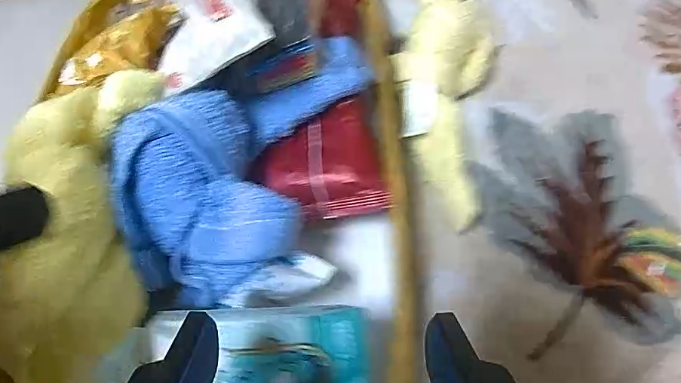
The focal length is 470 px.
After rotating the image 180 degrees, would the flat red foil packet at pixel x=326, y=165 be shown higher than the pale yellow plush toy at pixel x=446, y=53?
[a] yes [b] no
[a] yes
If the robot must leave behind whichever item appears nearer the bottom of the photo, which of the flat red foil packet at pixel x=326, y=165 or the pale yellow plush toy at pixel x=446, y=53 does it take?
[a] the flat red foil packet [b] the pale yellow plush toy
[b] the pale yellow plush toy
